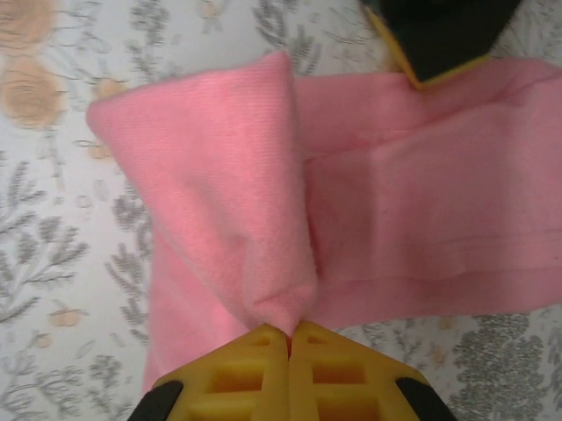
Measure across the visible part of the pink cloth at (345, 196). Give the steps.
Actual span ≈ 15.9 cm
Opposite edges: (321, 77), (370, 321)
Span in pixels = √((370 - 321)² + (321 - 77)²) = 249 px
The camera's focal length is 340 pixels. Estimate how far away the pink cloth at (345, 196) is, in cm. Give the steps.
Depth = focal length · actual span / span in pixels = 340 · 15.9 / 249 = 21.7 cm
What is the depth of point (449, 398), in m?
0.269
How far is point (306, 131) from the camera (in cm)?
19.3
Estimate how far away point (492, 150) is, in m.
0.212
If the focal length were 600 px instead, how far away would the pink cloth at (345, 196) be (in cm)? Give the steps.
Depth = focal length · actual span / span in pixels = 600 · 15.9 / 249 = 38.3 cm
